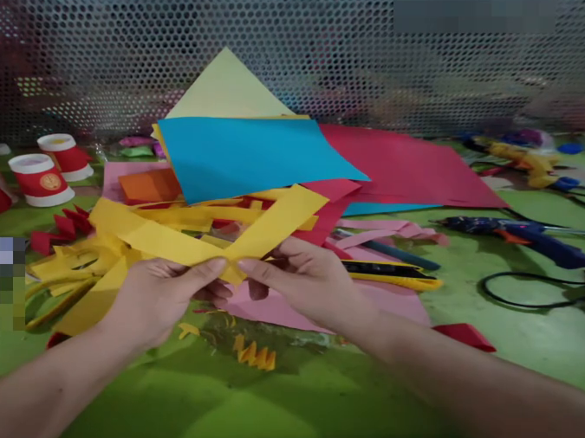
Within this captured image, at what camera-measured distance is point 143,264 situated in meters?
0.18

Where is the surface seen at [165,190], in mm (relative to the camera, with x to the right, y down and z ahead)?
(-184, -60, 384)

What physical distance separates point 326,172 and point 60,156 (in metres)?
0.42

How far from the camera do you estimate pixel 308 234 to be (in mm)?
375

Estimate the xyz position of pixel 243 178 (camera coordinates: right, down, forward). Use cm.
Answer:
(-7.2, -8.0, 41.7)

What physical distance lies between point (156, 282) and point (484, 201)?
1.722 feet

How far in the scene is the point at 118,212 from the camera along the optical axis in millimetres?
255

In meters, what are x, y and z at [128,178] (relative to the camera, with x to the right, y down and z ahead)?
(-0.245, -0.089, 0.380)

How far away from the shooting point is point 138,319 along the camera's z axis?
147 millimetres

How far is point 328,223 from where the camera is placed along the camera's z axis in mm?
400

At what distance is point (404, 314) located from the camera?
1.062ft

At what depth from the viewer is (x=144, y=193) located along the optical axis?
0.37m

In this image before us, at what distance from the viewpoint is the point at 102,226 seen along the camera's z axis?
265mm

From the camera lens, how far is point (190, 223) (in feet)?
1.16
